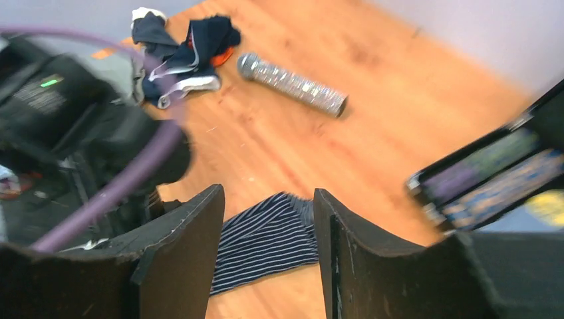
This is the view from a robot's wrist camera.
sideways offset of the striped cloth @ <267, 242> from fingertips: left: 0.01 m
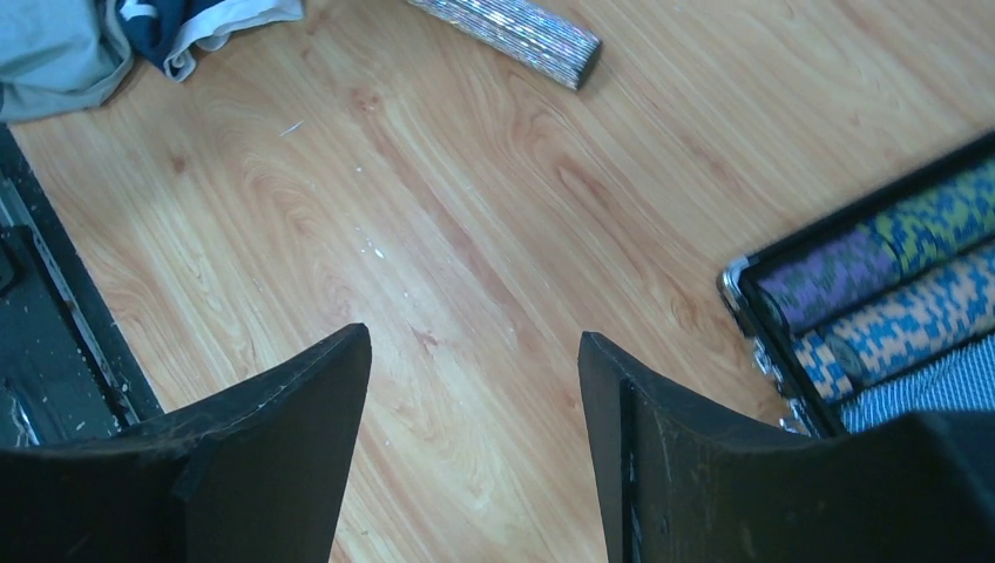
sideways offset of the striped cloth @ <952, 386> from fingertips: right: 0.27 m
